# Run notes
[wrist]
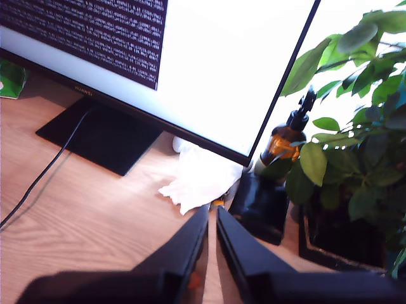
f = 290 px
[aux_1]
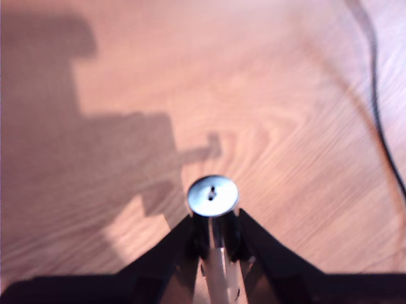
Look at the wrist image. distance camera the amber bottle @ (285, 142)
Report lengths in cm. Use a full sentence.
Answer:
The z-distance from the camera to the amber bottle @ (285, 142) is 46.8 centimetres.
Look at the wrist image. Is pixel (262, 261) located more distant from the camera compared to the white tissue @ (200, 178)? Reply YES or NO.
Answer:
NO.
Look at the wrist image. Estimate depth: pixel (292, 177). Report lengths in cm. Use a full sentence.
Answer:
The camera sees pixel (292, 177) at a depth of 39.6 centimetres.
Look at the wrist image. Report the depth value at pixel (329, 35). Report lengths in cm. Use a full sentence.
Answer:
The distance between the lens and pixel (329, 35) is 32.0 centimetres.
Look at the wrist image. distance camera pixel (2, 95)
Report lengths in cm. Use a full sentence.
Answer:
The depth of pixel (2, 95) is 56.8 centimetres.
